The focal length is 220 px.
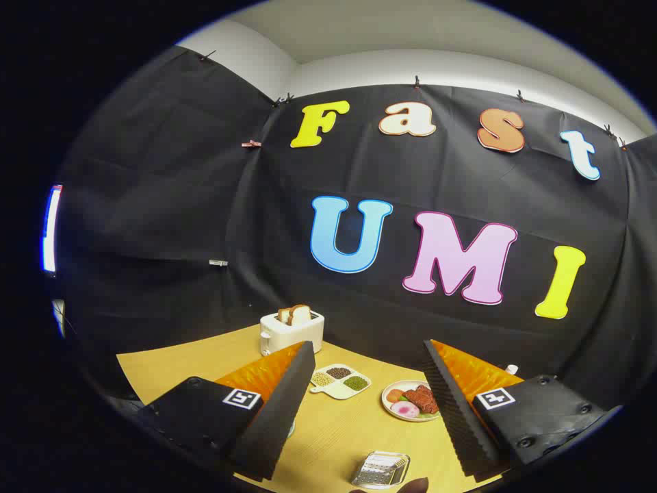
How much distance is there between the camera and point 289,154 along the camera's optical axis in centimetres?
99.2

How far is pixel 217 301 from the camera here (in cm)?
105.4

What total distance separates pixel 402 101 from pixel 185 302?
1.42 meters

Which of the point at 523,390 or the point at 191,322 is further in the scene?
the point at 191,322

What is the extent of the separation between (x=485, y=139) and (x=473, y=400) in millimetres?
862

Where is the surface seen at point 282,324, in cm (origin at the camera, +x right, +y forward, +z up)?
(-15.3, 65.1, -27.4)

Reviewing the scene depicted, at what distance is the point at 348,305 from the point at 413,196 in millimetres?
501

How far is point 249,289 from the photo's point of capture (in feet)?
3.44

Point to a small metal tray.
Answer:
(381, 470)

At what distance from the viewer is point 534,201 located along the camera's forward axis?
47.3 cm

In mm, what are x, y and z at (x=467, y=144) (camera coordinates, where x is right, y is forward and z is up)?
(453, 590, 421)

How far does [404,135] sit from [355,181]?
277 mm

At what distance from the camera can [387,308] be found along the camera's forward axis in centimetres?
72.9

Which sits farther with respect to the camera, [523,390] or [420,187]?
[420,187]

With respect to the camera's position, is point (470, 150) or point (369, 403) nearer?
point (369, 403)

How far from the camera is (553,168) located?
1.379 ft

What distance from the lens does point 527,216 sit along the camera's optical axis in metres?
0.49

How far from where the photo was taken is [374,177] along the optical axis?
76.4 cm

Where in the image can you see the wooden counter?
(340, 432)
